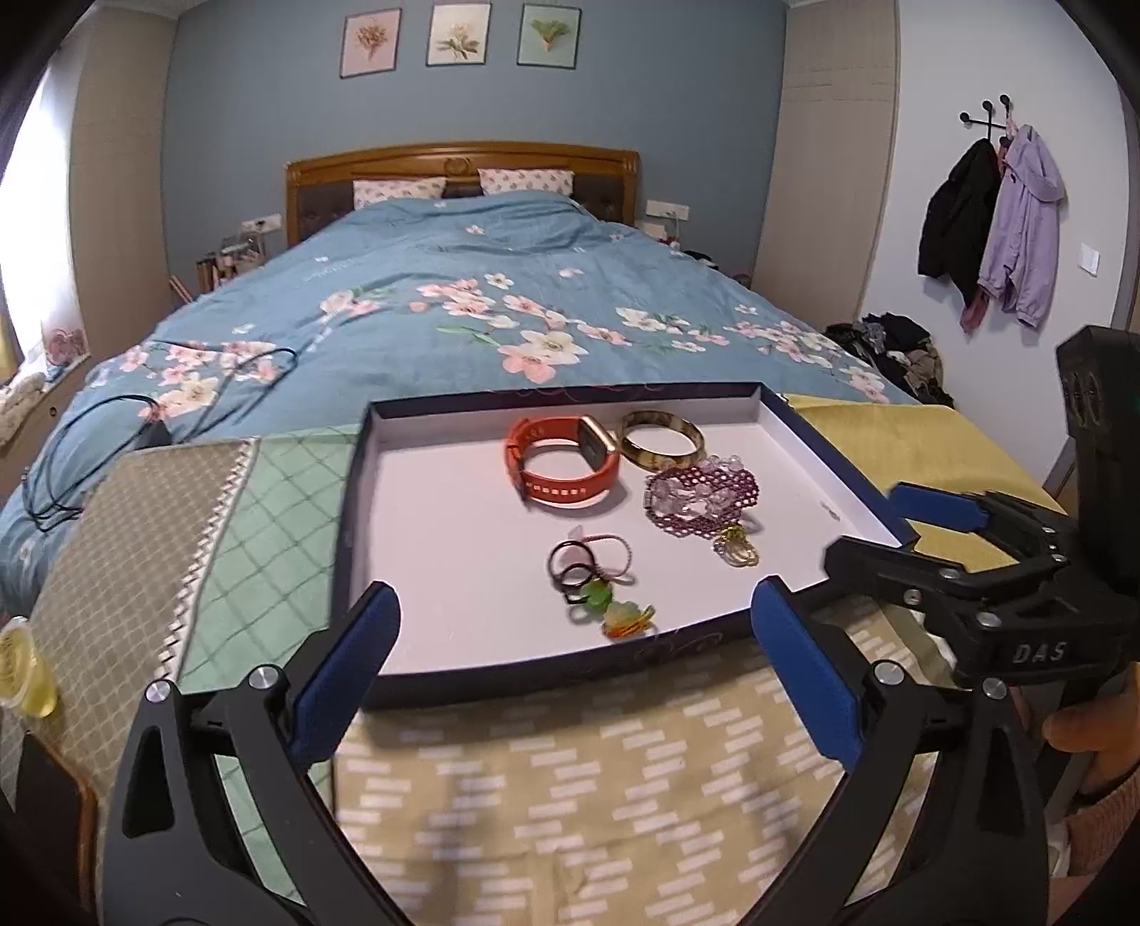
[request] I'd like to know the width of the orange smartwatch.
[reply] roughly 2.5 inches
[request] i need the depth for the orange smartwatch
[reply] roughly 10.2 inches
[request] Which object, the tray or the blue floral quilt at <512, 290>, has more distance to the camera?
[reply] the blue floral quilt
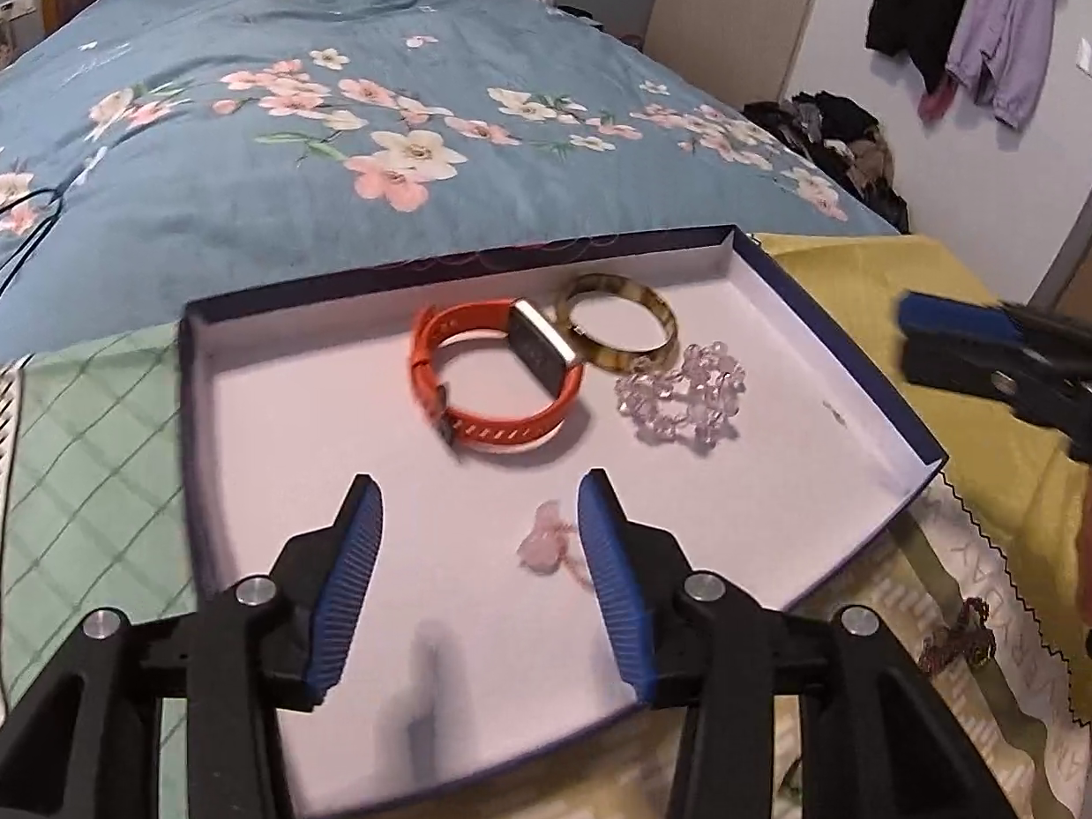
[request] I'd like to know the width of the orange watch.
[reply] roughly 2.5 inches
[request] i need the depth for the orange watch
[reply] roughly 8.5 inches
[request] Which object, the yellow cloth at <857, 271> or the blue floral duvet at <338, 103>, has more distance to the camera?
[reply] the blue floral duvet
